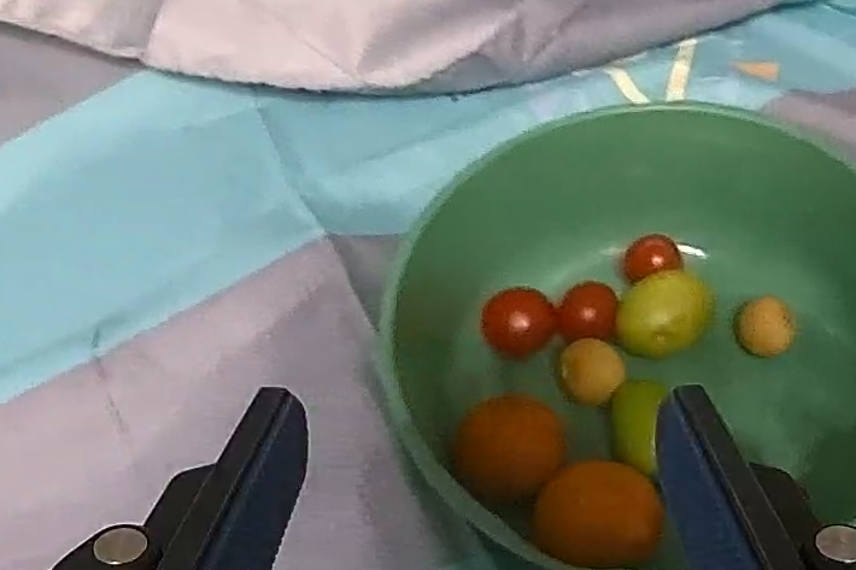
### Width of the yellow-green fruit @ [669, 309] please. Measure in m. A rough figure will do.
About 0.04 m

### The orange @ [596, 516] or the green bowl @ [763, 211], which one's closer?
The orange

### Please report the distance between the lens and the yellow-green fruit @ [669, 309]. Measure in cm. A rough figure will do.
About 30 cm

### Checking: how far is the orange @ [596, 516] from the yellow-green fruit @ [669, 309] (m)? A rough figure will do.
About 0.10 m

